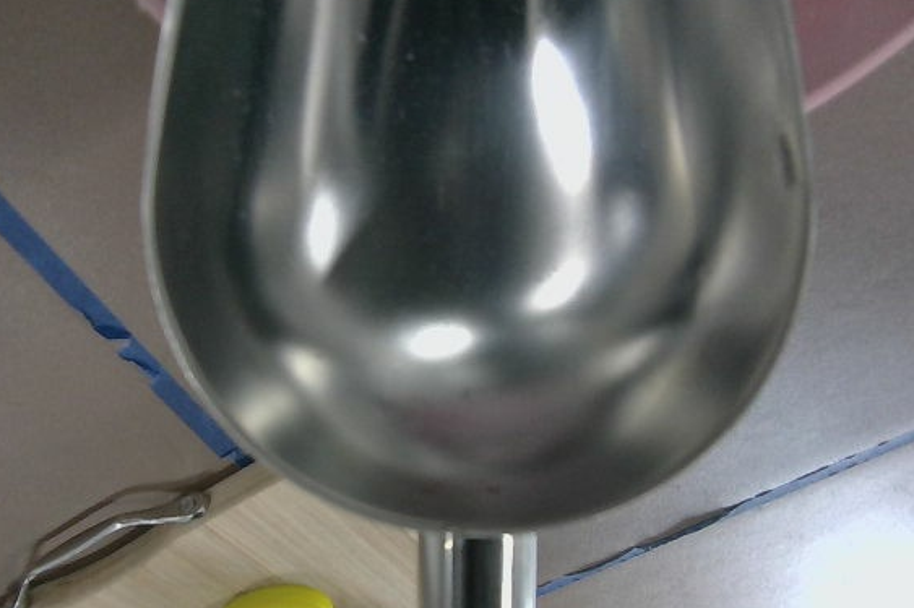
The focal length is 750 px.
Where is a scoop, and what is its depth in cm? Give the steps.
Location: (479, 239)
Edge pixels: (161, 312), (791, 312)
Span in pixels = 791 - 161 = 630 px
Real span: about 10.0 cm
Depth = focal length * real span / span in pixels = 750 * 10.0 / 630 = 11.9 cm
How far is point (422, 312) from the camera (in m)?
0.12
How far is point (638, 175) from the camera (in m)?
0.12
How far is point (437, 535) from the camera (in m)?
0.11
